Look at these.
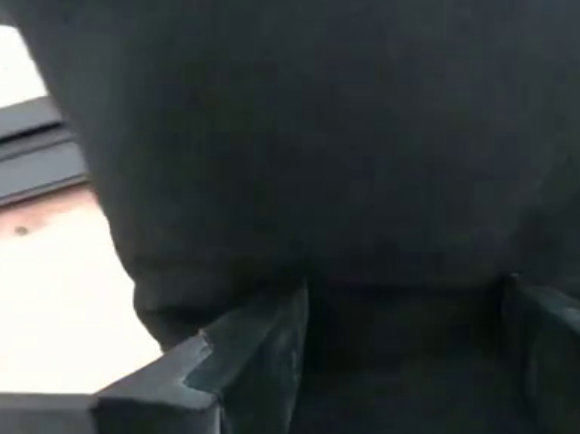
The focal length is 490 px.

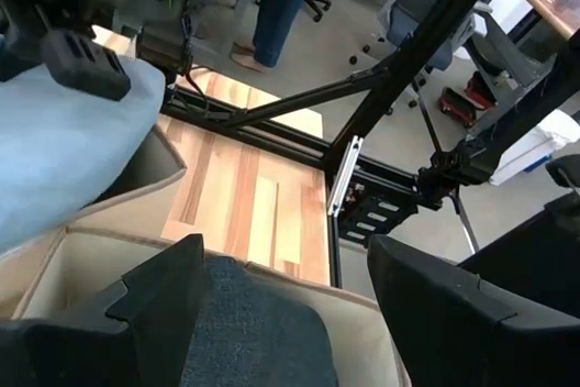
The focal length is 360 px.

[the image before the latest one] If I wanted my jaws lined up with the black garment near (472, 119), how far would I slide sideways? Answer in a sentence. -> Compared with the fingertips, the black garment near (472, 119) sits off to the side by 1.2 centimeters to the right.
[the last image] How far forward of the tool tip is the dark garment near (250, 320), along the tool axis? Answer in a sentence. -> The forward offset of the dark garment near (250, 320) from the gripper's fingertips along the approach axis is 10.7 centimeters.
